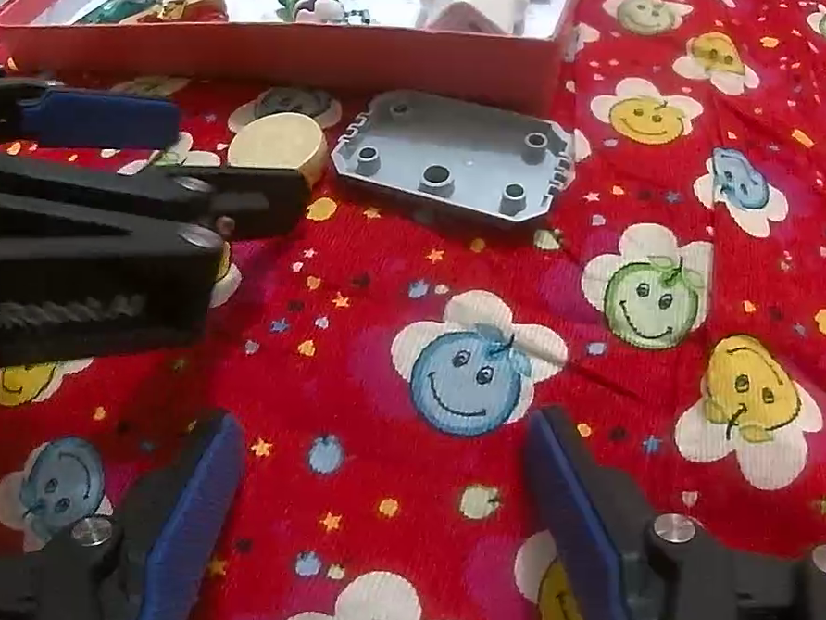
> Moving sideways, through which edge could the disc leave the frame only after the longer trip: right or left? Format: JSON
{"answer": "right"}
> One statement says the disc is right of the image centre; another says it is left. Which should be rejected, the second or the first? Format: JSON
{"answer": "the first"}
